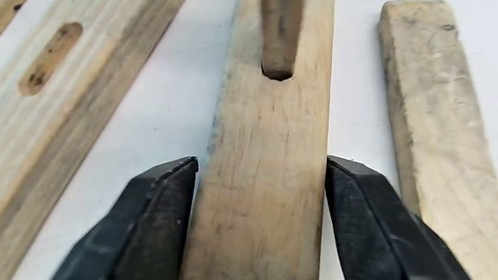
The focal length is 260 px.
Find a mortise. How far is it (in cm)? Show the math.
Location: (60, 46)
Opposite edges: (23, 93), (77, 22)
Apparent size = sqrt((77 - 23)**2 + (93 - 22)**2) = 89 px
Physical size ~ 4.2 cm
Depth = focal length * physical size / apparent size = 260 * 4.2 / 89 = 12.3 cm
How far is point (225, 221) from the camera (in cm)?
8.3
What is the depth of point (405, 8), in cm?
11.5
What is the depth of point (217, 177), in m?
0.089
